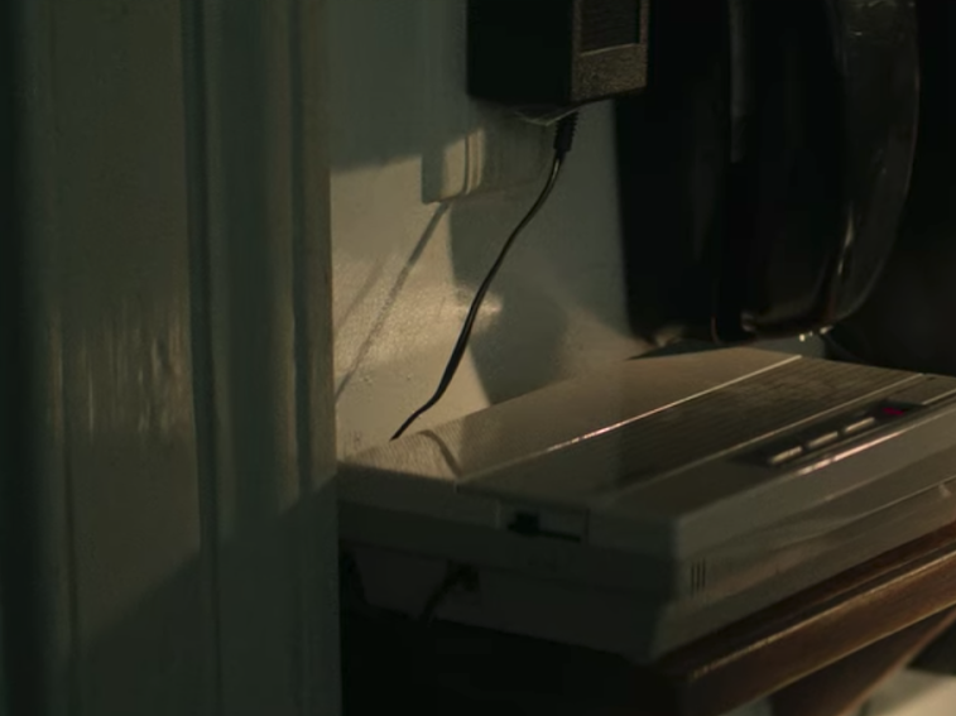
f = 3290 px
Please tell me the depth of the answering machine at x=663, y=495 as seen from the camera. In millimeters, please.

1164 millimeters

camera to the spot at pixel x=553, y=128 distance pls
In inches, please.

52.4 inches

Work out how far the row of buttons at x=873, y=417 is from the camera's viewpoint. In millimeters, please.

1261 millimeters

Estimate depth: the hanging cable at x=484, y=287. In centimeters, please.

131.7 centimeters

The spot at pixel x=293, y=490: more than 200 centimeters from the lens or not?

no

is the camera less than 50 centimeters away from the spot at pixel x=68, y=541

no

